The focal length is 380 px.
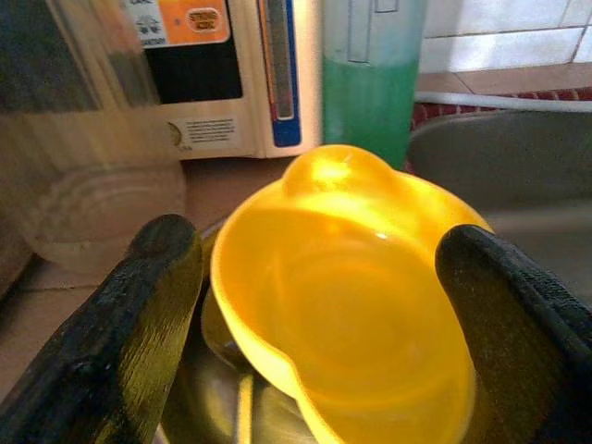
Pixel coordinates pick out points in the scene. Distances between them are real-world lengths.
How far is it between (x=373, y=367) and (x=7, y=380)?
0.17 m

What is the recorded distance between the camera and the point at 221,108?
23.1 cm

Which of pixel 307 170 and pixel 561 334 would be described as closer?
pixel 561 334

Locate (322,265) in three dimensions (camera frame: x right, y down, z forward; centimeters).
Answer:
(1.2, 2.3, 19.2)

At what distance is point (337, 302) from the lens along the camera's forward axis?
0.597 feet

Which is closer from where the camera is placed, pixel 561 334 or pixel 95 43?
pixel 561 334

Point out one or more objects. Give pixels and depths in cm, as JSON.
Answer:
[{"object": "bowl", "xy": [352, 314], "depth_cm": 17.8}]

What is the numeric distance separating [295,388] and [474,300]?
0.06m

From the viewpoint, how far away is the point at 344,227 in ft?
0.64

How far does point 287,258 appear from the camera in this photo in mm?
187

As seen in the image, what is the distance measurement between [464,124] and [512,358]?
319mm

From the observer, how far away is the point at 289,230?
0.615 ft

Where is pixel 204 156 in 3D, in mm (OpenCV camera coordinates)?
(-63, -43, 252)

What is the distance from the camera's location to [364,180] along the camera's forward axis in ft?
0.61

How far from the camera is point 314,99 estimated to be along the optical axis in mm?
231

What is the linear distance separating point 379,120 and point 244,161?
101mm

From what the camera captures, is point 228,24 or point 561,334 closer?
point 561,334

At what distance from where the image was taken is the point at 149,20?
0.646 ft
